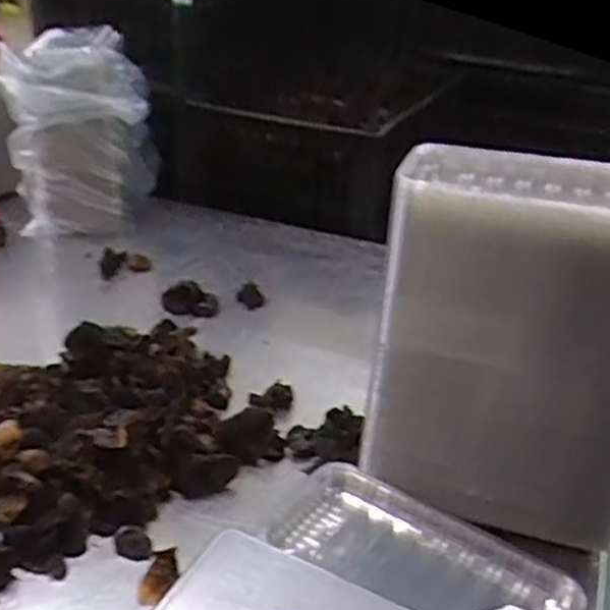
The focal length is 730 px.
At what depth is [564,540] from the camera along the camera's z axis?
0.705m

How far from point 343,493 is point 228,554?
0.667 feet

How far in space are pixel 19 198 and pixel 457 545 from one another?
3.709ft

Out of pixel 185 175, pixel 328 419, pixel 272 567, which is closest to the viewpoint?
pixel 272 567

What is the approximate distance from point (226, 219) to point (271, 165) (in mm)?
138

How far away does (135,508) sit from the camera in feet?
2.138

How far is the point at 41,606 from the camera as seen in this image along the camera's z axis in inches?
22.46

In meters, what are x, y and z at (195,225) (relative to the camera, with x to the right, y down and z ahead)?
(-0.203, -0.147, 1.354)

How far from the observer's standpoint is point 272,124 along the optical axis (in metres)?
1.367

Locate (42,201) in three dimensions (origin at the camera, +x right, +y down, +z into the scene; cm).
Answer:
(-44.6, -17.6, 124.8)

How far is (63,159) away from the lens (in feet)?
3.948

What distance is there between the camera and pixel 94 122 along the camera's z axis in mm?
1189

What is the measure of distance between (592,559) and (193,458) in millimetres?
372

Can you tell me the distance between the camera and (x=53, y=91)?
44.13 inches

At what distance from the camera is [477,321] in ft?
1.969

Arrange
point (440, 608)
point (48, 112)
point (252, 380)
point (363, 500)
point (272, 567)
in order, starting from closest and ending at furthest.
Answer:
point (272, 567)
point (440, 608)
point (363, 500)
point (252, 380)
point (48, 112)

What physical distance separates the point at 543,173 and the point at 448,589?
373mm

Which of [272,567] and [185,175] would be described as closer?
[272,567]

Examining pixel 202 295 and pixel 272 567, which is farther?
pixel 202 295

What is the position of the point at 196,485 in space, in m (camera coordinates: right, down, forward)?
(-0.104, 0.171, 0.694)

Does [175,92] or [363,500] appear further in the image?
[175,92]

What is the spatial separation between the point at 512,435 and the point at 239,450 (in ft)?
0.867

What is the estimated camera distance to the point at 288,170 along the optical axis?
1407 millimetres
